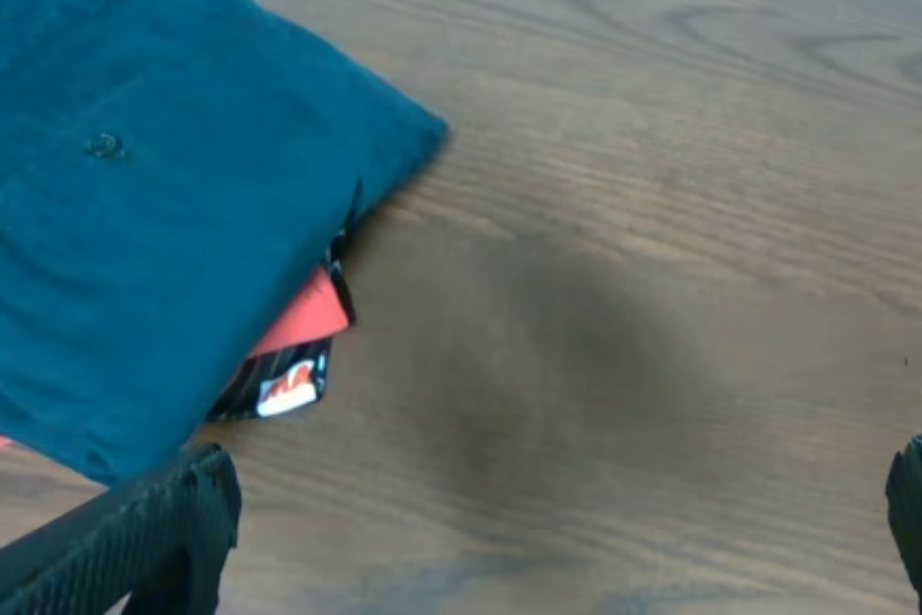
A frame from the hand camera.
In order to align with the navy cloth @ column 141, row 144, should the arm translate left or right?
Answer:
left
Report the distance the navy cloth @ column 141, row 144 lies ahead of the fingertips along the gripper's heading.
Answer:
10.0 in
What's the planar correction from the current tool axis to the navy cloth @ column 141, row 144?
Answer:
left: 8.3 in; down: 1.5 in
